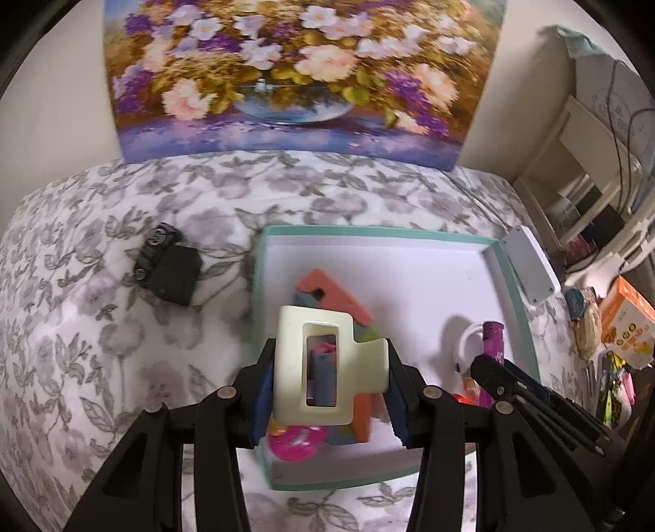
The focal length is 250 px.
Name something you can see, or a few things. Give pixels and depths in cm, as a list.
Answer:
- lighter [493, 344]: 14.2 cm
- teal-rimmed white tray [409, 262]: 27.2 cm
- flower painting [287, 78]: 25.5 cm

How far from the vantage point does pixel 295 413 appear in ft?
0.29

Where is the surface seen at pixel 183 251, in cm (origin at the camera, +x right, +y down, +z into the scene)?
(-14.2, -2.9, 22.0)

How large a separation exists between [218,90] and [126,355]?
1.164 ft

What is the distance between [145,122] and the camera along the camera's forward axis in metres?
0.26

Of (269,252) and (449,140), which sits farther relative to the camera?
(449,140)

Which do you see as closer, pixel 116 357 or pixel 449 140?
pixel 116 357

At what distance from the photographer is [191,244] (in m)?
0.25

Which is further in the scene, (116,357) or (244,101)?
(244,101)

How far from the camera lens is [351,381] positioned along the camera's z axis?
0.331ft

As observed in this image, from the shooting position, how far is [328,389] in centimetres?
16.4

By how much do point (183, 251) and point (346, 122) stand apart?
0.28 m

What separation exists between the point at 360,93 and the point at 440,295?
29.0 centimetres

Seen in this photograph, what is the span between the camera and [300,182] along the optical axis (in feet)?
1.02

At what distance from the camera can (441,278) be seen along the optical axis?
26.9 cm

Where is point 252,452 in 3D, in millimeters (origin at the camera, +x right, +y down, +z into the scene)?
(-62, 145, 169)

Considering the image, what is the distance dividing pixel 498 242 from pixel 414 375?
28.5 centimetres

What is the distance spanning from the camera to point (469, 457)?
178mm
